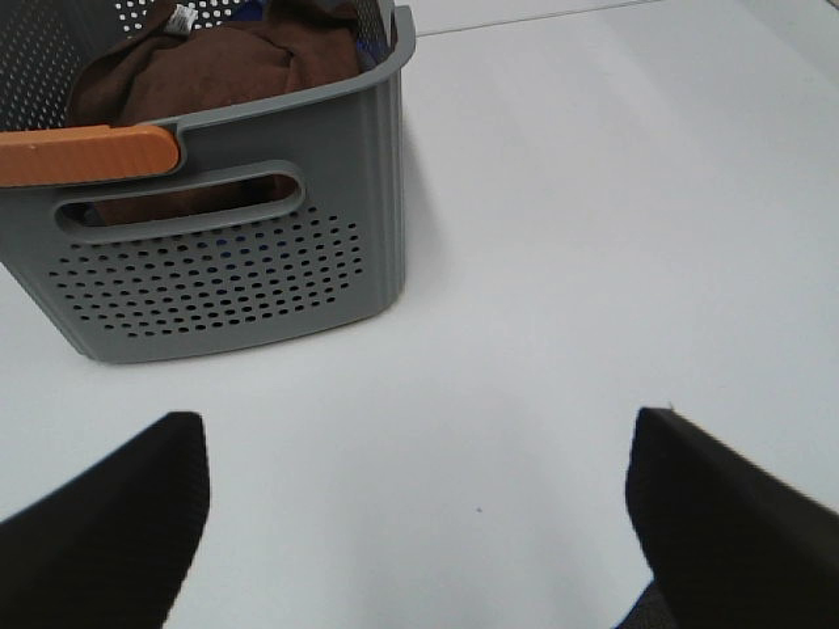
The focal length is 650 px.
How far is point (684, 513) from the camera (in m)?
0.100
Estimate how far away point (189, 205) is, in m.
0.370
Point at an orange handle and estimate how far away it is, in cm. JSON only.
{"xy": [84, 153], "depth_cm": 28.0}
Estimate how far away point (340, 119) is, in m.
0.306
